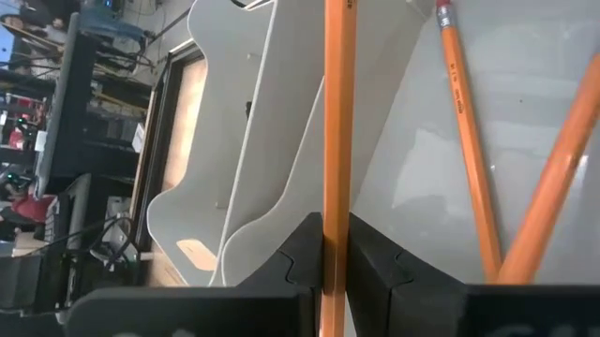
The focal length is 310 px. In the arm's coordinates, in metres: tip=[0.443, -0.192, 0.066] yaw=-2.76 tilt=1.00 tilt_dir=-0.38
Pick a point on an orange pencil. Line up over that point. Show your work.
Orange pencil: at (526, 253)
Going straight down, the gripper lands at: (429, 231)
Error right in the image ≈ 0.046 m
Error up in the image ≈ -0.011 m
Image right, in the arm's axes = (cos(yaw), sin(yaw)) = (cos(-2.76), sin(-2.76)) = (-0.928, -0.372)
Image up, in the arm's axes = (-sin(yaw), cos(yaw)) = (0.372, -0.928)
Move = error right · image right + error up · image up = 0.046 · (-0.928, -0.372) + (-0.011) · (0.372, -0.928) = (-0.047, -0.007) m
Goal = tip + move = (0.443, -0.192) + (-0.047, -0.007) = (0.396, -0.199) m
Distance to move = √((-0.047)² + (-0.007)²) = 0.048 m
Lined up already (within 0.02 m)? 0.048 ≥ 0.02, so no
